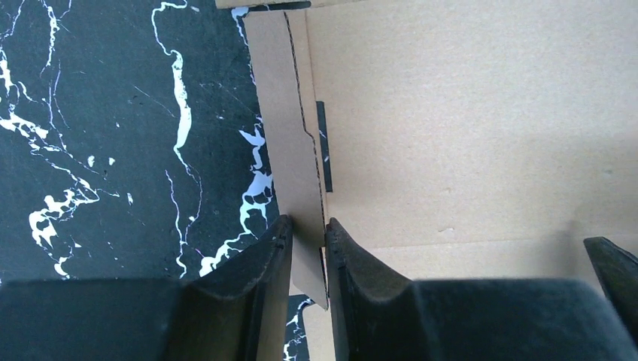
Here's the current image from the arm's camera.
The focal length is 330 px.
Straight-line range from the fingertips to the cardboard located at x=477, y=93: 10 cm.
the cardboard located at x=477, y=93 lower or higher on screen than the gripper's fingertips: Higher.
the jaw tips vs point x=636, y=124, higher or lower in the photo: Lower.
